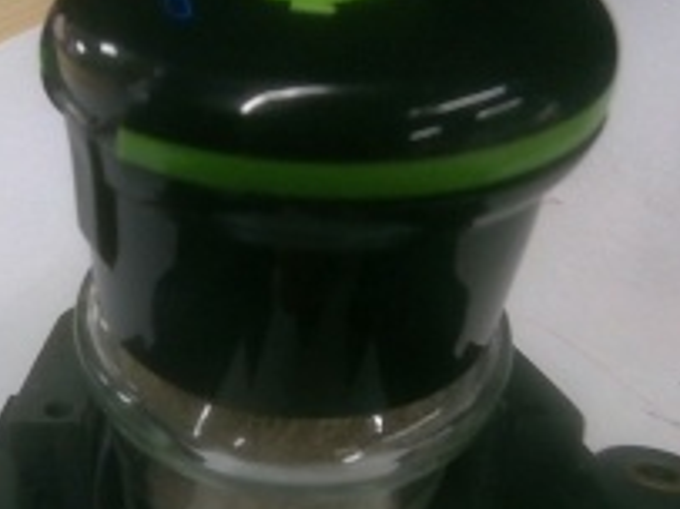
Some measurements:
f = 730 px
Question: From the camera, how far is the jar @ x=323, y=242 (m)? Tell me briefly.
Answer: Looks like 0.04 m.

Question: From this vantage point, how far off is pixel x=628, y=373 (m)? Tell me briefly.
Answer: The camera is 0.19 m from pixel x=628, y=373.

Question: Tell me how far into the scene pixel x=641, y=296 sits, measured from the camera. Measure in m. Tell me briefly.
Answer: Close to 0.21 m.

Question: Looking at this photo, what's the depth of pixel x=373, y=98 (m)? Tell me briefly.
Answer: 0.04 m or so.

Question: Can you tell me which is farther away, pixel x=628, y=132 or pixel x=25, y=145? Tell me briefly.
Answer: The more distant is pixel x=628, y=132.

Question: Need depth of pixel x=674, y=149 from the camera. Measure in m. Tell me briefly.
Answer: Maybe 0.28 m.

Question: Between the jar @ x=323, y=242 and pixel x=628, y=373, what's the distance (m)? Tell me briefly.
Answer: Close to 0.17 m.

